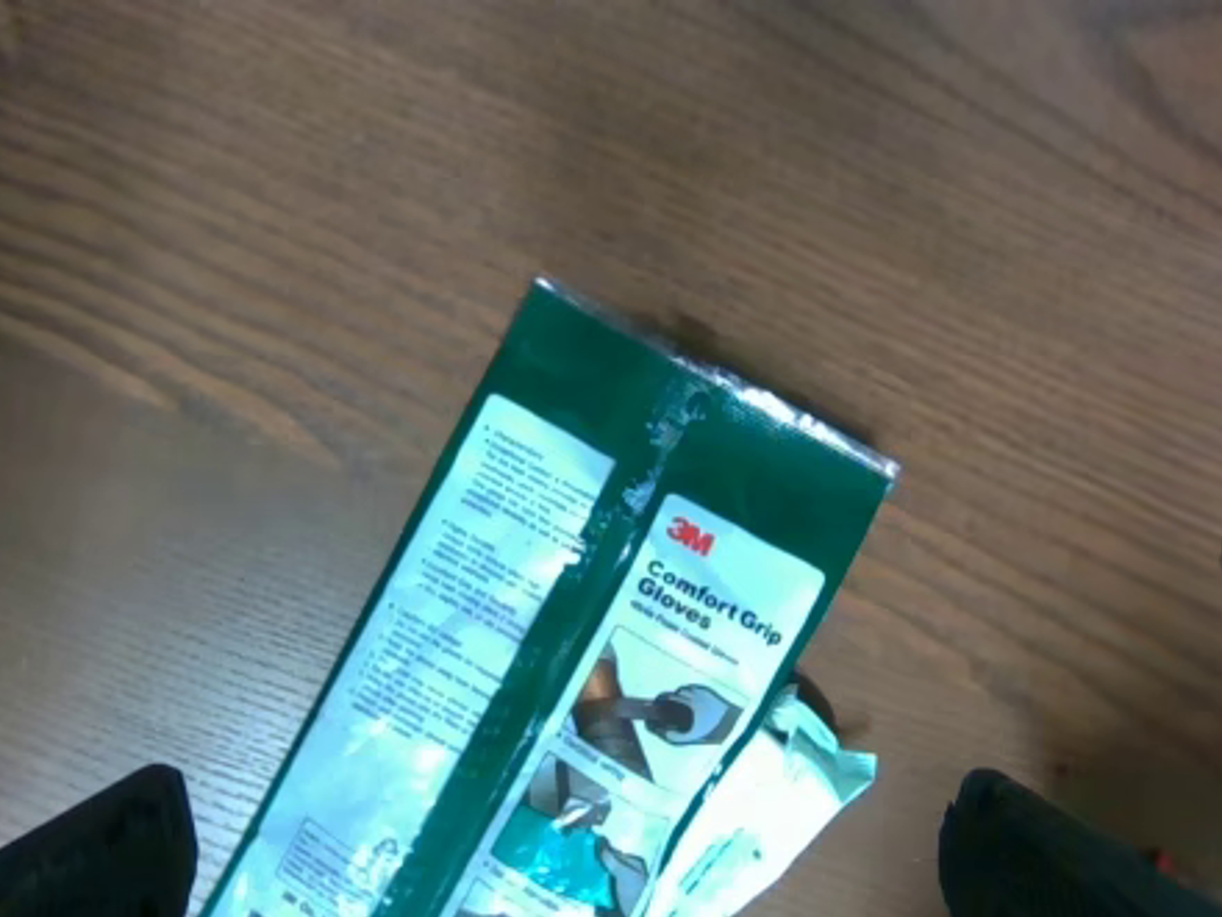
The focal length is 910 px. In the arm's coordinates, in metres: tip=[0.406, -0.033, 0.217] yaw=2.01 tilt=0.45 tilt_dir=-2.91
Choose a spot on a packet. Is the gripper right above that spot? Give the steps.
Packet: pixel (640, 526)
Where the gripper would land: (495, 589)
Offset right in the image: about 0.047 m
Offset up in the image: about 0.022 m
Image right, in the arm's axes = (cos(yaw), sin(yaw)) = (cos(2.01), sin(2.01)) = (-0.425, 0.905)
Image up, in the arm's axes = (-sin(yaw), cos(yaw)) = (-0.905, -0.425)
Move = offset right * image right + offset up * image up = 0.047 * (-0.425, 0.905) + 0.022 * (-0.905, -0.425) = (-0.040, 0.033) m
New position = tip + move = (0.406, -0.033) + (-0.040, 0.033) = (0.366, 0.000) m
Length of the move = sqrt((-0.040)^2 + 0.033^2) = 0.052 m
Lined up (within 0.02 m)? 0.052 >= 0.02, so no
